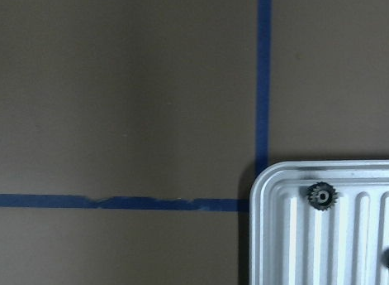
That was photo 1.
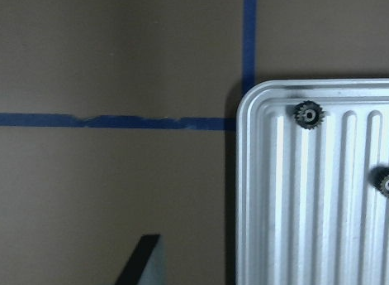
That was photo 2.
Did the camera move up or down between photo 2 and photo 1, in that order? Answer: up
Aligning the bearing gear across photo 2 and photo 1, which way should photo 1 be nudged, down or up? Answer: up
